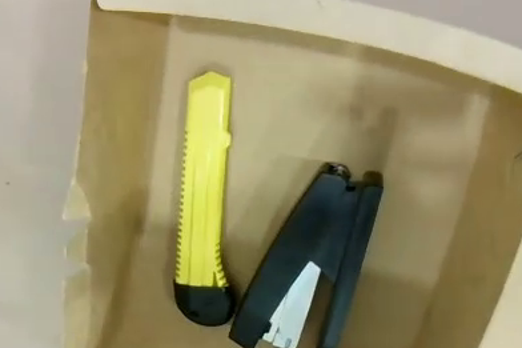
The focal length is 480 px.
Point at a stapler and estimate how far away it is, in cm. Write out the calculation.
Location: (312, 276)
Edges: (271, 245), (356, 282)
Apparent size = sqrt((356 - 271)^2 + (282 - 245)^2) = 93 px
Real size: about 4.9 cm
Distance from the camera = focal length * real size / apparent size = 480 * 4.9 / 93 = 25.3 cm
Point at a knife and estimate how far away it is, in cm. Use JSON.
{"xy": [205, 195], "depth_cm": 26.2}
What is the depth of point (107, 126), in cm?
21.3
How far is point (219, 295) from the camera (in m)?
0.283
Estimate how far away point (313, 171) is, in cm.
25.4
